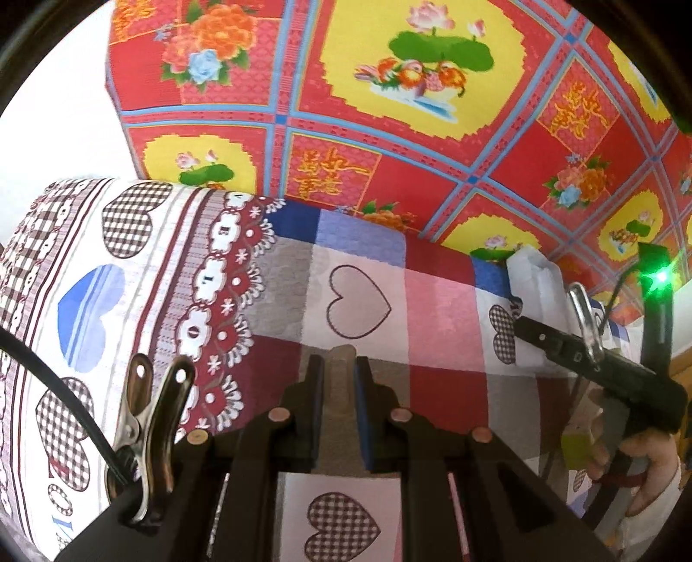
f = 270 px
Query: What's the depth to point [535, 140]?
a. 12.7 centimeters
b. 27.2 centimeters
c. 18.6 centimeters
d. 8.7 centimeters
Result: a
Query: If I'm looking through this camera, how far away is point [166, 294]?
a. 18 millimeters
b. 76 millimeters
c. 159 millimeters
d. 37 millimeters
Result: c
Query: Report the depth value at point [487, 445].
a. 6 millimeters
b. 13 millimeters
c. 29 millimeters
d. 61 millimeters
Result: d
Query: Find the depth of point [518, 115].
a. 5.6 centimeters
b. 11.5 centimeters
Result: b
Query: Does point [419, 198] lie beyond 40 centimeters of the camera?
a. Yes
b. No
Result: b
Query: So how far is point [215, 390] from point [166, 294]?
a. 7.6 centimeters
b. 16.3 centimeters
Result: a
